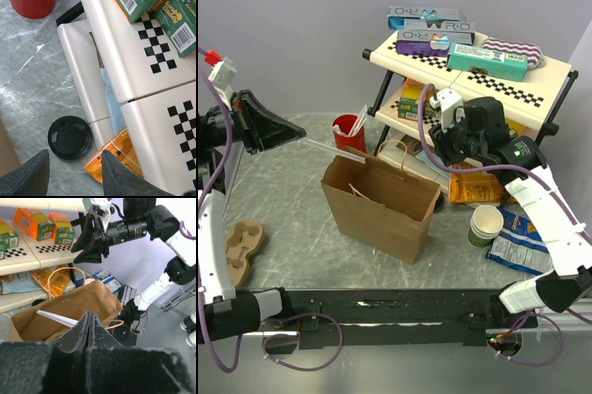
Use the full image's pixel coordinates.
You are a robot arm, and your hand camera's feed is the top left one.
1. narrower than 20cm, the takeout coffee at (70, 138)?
yep
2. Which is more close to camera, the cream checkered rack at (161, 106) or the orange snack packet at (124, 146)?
the cream checkered rack
